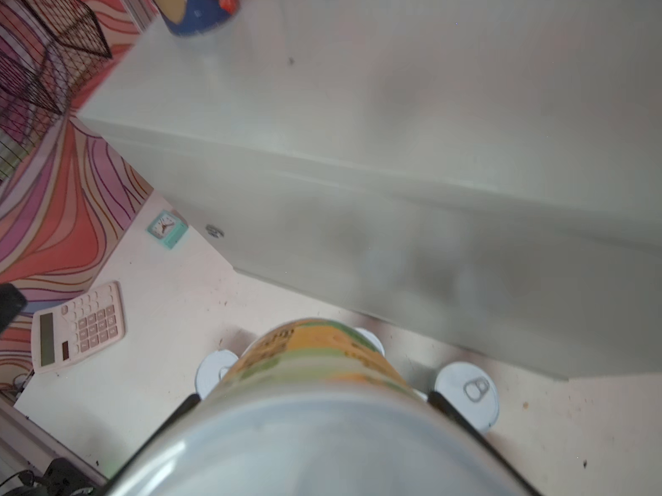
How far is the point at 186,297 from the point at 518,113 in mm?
548

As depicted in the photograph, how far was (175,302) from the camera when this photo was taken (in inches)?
20.55

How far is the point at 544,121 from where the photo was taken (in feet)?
0.56

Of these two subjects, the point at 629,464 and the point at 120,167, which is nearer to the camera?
the point at 629,464

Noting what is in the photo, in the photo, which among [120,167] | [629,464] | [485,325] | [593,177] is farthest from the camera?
[120,167]

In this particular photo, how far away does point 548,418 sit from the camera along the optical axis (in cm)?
40.8

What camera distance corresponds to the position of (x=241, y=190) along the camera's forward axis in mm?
241

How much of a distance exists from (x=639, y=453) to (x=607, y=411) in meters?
0.05

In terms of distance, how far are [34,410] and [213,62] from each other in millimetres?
646

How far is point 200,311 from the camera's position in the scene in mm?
511

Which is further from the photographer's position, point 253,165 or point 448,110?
point 253,165

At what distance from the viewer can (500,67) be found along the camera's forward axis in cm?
19.0

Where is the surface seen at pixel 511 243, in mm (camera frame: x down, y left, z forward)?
(-3, -110, 185)

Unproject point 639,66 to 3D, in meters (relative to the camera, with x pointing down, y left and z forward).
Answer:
(-0.098, -0.177, 0.178)

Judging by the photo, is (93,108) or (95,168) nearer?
(93,108)

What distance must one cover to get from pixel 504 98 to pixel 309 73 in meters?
0.13

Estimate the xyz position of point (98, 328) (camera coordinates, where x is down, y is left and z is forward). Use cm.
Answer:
(14.1, 43.8, 49.8)

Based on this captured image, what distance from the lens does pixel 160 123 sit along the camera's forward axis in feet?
0.66

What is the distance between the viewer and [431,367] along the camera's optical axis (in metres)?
0.44

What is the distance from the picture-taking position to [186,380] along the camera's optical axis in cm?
46.3

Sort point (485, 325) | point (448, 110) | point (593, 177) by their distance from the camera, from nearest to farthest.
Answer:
point (593, 177)
point (448, 110)
point (485, 325)

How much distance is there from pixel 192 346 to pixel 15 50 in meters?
0.53

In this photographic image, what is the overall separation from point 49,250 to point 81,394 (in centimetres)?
27.6
